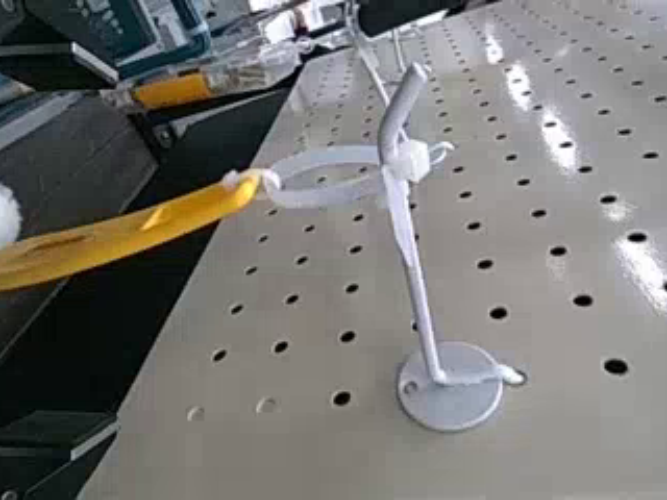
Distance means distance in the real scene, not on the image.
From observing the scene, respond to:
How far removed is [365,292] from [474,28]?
41.4cm

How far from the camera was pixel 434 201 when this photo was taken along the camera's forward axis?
0.24 metres

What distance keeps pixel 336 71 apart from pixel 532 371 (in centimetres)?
46.9

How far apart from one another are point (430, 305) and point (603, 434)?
74 mm

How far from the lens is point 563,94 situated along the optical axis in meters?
0.29

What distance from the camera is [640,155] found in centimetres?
21.6

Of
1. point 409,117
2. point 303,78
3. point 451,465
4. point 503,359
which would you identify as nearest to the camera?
point 451,465

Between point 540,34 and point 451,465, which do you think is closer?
point 451,465

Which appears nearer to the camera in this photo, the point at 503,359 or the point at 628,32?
the point at 503,359

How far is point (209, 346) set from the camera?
0.20 m

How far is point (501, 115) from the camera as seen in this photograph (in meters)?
0.30

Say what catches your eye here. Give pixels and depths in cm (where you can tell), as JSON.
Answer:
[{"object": "hook", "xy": [403, 213]}, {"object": "yellow handle", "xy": [94, 240], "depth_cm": 12.0}]

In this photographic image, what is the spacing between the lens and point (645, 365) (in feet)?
0.44

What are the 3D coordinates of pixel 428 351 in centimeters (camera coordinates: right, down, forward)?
(2.8, 3.0, 13.6)

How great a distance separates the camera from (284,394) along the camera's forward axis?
0.17 meters

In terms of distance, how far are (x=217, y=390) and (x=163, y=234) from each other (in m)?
0.09

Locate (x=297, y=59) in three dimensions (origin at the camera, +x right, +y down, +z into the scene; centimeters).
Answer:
(-2.0, -10.3, 24.4)

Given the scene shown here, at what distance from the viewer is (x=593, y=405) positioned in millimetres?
130
